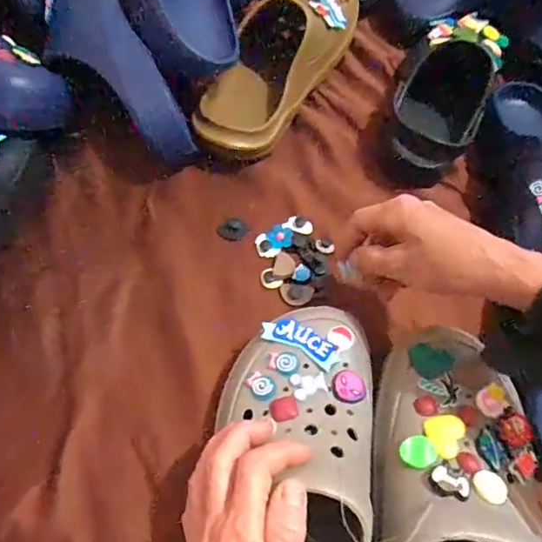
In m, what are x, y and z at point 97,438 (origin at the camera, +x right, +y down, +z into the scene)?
(-0.138, 0.133, 0.406)

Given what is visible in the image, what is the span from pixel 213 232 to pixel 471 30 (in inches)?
15.12

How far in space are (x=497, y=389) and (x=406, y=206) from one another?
0.150 m

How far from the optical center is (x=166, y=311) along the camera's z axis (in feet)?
1.538

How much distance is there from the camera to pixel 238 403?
36.8 cm

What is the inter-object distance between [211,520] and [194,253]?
265 mm

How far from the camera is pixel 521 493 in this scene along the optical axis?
1.067 ft

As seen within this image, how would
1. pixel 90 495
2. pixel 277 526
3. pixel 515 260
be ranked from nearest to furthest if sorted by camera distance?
1. pixel 277 526
2. pixel 515 260
3. pixel 90 495

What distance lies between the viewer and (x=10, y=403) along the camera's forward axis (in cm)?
41.5

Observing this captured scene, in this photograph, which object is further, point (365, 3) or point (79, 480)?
point (365, 3)

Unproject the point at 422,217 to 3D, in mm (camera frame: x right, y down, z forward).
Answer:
(101, -36, 338)

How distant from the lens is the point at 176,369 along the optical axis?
1.440ft

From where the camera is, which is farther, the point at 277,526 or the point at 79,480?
the point at 79,480

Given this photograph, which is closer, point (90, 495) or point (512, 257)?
point (512, 257)

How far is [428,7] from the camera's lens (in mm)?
628

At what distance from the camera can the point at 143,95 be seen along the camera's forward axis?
1.691 ft

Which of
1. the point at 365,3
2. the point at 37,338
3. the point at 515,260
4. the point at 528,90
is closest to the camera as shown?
the point at 515,260

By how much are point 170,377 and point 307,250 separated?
6.82 inches

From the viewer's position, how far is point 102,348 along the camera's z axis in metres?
0.448

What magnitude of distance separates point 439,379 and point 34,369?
1.080ft

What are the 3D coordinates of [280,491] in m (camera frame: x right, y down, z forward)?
(0.005, 0.122, 0.279)

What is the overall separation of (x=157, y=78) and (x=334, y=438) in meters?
0.388

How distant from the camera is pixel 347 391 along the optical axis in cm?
36.3
